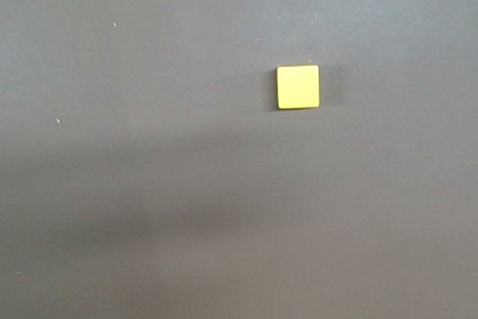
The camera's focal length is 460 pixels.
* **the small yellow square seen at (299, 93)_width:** 5.2 cm
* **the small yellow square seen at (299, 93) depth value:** 57.6 cm
